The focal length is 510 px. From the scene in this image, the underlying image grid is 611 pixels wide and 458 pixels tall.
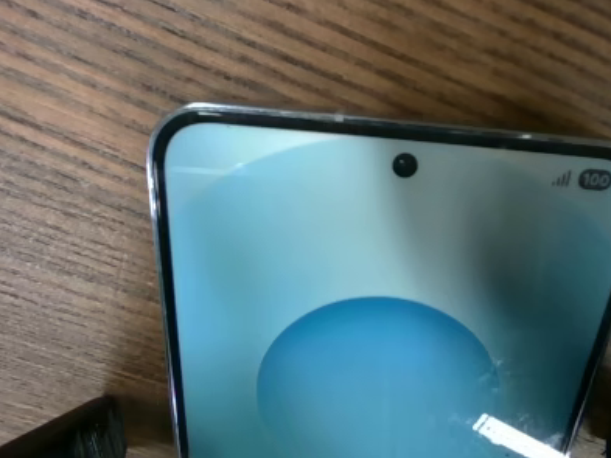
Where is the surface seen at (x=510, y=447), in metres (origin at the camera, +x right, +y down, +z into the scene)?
(0.039, 0.042, 0.091)

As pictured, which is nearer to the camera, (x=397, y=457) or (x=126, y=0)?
(x=126, y=0)

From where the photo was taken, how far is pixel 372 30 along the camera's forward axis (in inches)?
2.75

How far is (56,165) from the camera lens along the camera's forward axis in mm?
83

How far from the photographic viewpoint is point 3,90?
0.261 ft

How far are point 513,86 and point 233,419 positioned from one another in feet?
0.245

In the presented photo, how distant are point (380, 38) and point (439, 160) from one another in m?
0.019

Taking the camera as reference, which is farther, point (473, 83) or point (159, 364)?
point (159, 364)

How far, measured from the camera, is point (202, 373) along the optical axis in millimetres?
91

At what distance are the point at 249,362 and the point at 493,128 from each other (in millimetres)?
56

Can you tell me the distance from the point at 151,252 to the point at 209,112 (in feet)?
0.085

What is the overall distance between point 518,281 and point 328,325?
0.105 feet

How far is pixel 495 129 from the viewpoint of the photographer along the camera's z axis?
7.2 centimetres

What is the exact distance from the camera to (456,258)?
7.7cm

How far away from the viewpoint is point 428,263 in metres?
0.078

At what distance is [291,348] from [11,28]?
2.45 inches

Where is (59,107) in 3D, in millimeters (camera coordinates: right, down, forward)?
(-36, -18, 79)

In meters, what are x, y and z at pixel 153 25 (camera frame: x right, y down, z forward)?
(-0.021, -0.028, 0.074)

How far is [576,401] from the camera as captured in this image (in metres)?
0.086

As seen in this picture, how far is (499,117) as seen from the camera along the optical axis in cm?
7.2
